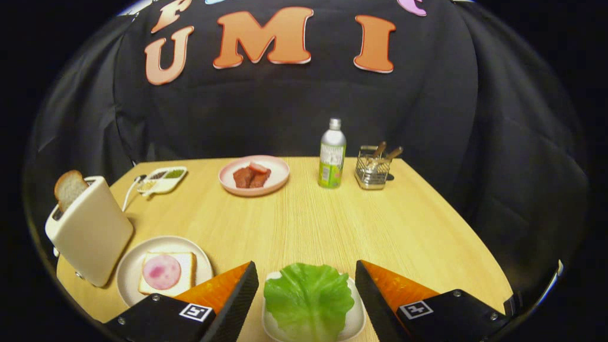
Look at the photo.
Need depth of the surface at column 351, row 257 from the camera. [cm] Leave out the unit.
29.9
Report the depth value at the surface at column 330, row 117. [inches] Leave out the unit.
27.8
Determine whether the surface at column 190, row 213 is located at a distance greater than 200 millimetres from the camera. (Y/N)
Y.
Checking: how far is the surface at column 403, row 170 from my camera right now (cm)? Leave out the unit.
64.5
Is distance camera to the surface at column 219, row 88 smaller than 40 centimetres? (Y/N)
N.
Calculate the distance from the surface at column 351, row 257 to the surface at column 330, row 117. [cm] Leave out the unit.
57.3
